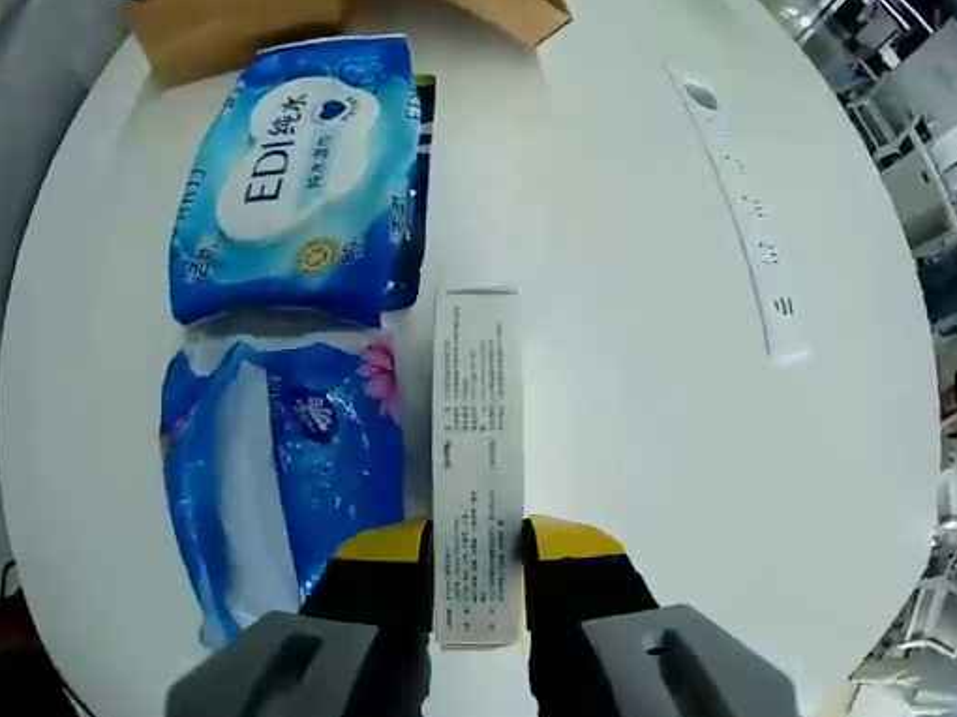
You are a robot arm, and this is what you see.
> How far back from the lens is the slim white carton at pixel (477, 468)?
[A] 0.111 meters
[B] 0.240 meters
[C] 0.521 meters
A
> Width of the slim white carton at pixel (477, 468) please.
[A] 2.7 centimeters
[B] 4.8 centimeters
A
